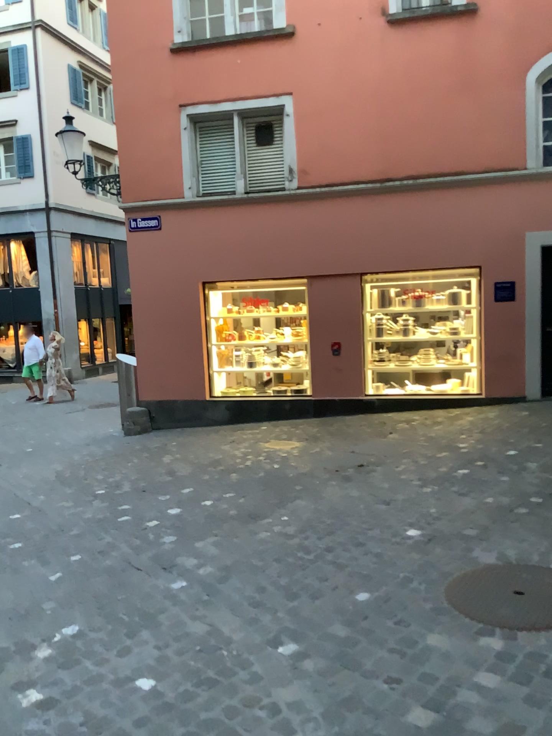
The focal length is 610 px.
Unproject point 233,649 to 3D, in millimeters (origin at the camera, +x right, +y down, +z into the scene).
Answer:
(-189, 1305, 2760)

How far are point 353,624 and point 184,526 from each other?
2077mm

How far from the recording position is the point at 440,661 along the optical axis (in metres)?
2.53

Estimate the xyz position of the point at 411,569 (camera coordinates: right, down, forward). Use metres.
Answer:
(0.77, 1.18, 3.45)

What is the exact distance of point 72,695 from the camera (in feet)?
8.16

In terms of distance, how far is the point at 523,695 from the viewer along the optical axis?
2252 mm

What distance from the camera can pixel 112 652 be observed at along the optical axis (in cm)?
282

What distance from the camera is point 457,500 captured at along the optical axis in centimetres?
453

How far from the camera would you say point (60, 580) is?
12.4ft

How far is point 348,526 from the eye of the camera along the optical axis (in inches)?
167

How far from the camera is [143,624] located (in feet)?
10.1

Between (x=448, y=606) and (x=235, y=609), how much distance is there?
3.50 feet

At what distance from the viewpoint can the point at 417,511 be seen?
14.4ft

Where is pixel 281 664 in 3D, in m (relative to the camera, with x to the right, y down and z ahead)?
(0.03, 1.30, 2.61)
